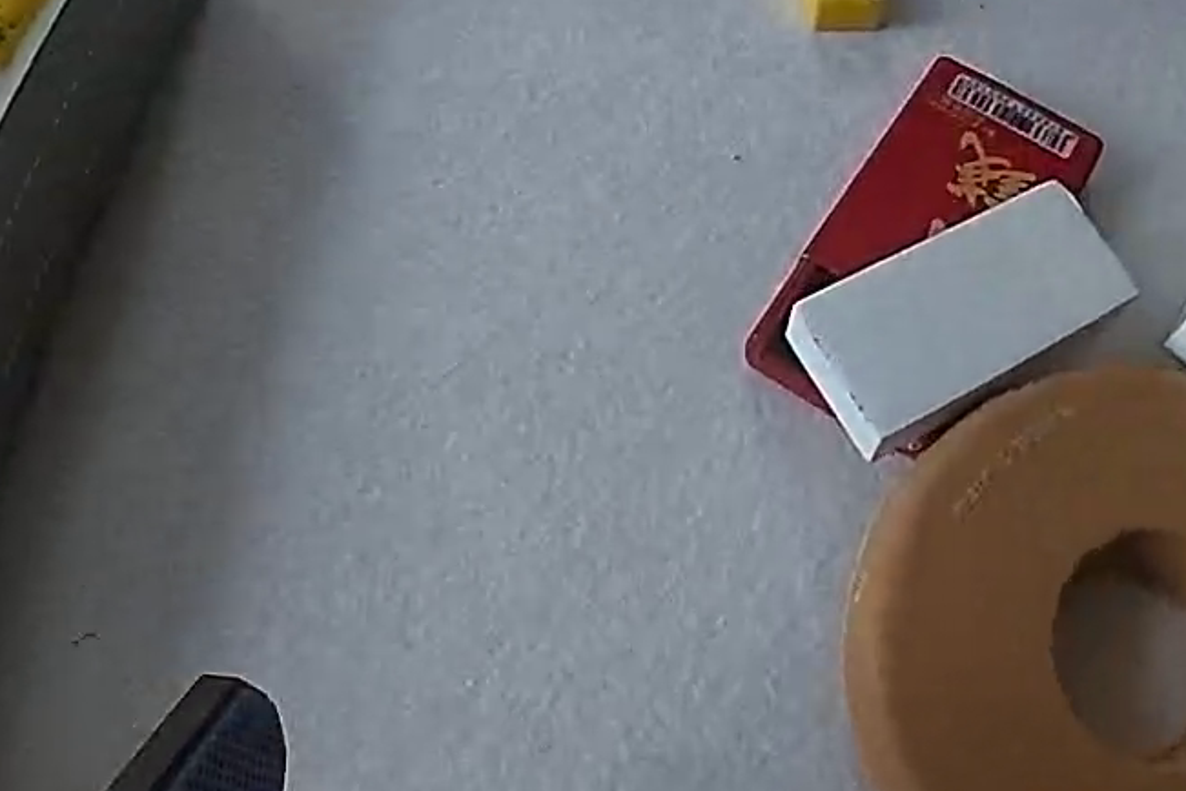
Would the white block at (944, 319) go between two walls 56 mm apart? -> yes
Between the white block at (944, 319) and the red card, which is at greater depth? Use a full sentence. -> Looking at the white block at (944, 319) and the red card, the one further back is the red card.
